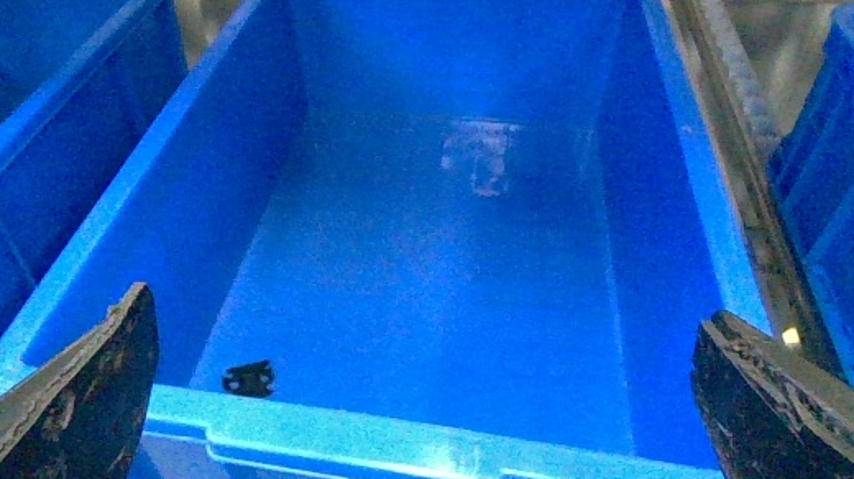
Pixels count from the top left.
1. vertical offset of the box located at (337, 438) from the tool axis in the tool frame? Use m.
0.152 m down
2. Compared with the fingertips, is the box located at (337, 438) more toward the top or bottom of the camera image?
bottom
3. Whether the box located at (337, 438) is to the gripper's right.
no
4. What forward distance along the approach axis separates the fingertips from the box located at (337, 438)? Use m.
about 0.100 m
